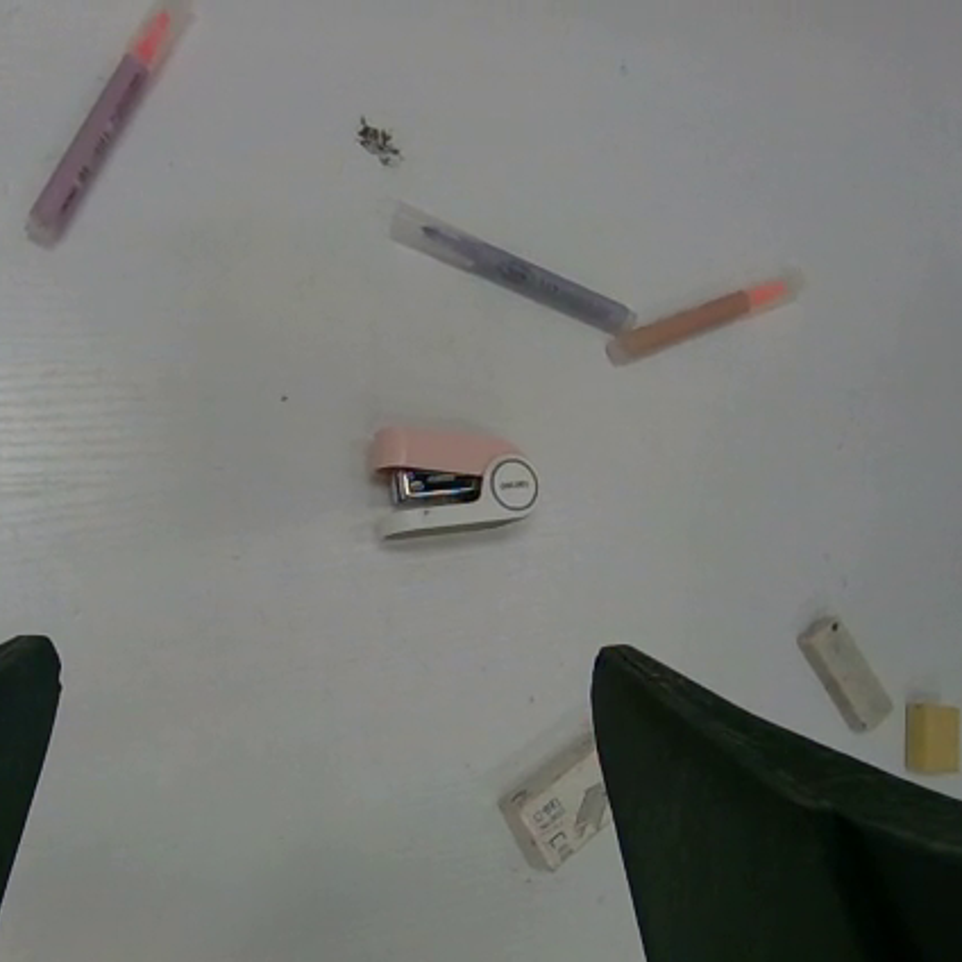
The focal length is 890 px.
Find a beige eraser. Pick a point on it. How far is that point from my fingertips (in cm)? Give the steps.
Where the fingertips would meet: pixel (319, 659), depth ≈ 14.9 cm
Beige eraser: pixel (933, 727), depth ≈ 42.7 cm
Ahead = object depth - fingertip depth = 42.7 - 14.9 = 27.8 cm
Right of the fingertips ≈ 28.8 cm
Down from the fingertips ≈ 6.5 cm
Distance = √(ahead² + right² + down²) = √(27.8² + 28.8² + 6.5²) = 40.6 cm
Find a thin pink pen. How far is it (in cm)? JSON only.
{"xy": [60, 205], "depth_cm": 32.7}
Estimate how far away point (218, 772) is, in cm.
32.7
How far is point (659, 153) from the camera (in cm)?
42.4
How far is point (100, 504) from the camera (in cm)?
32.5
